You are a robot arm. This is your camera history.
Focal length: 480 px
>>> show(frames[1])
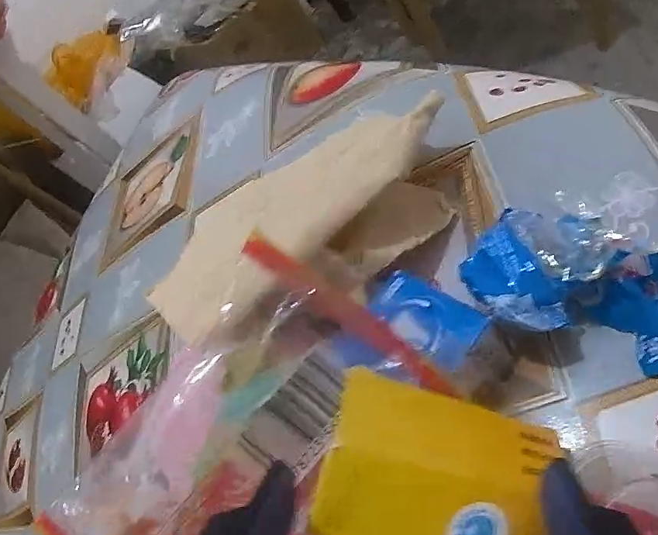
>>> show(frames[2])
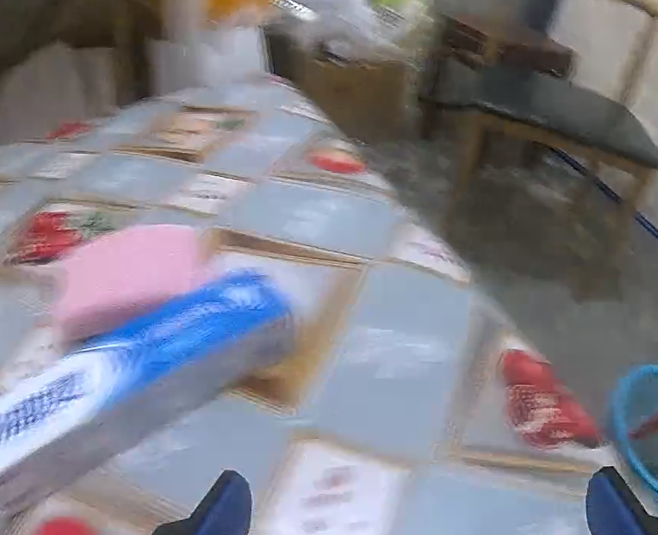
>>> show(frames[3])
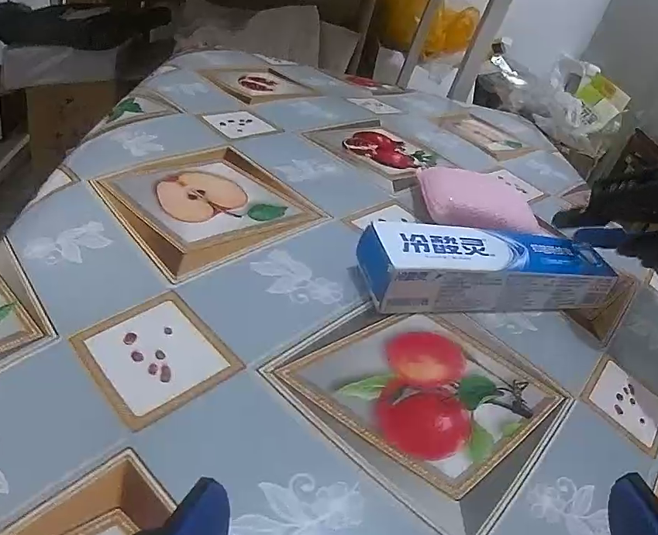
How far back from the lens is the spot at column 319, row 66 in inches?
Approx. 52.6 inches.
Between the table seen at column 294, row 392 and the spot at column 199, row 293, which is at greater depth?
The spot at column 199, row 293.
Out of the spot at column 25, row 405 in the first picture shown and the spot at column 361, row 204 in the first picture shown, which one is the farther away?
The spot at column 25, row 405 in the first picture shown.
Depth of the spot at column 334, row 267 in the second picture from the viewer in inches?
Approx. 13.4 inches.
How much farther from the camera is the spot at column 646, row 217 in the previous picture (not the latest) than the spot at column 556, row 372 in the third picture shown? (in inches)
40.8 inches.
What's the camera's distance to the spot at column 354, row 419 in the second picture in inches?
Approx. 9.8 inches.
